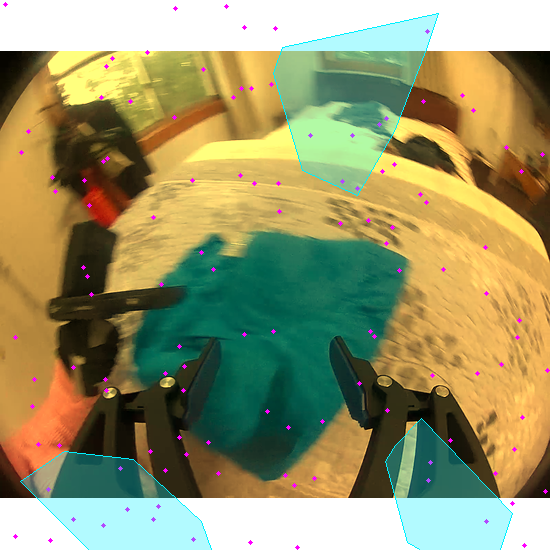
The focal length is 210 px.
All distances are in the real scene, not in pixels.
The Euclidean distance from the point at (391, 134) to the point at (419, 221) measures 65 in.
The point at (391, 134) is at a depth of 49 in.
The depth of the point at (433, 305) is 10 in.
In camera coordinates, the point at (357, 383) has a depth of 3 in.
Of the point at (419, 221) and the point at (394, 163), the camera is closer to the point at (419, 221).
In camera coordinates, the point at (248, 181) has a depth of 19 in.
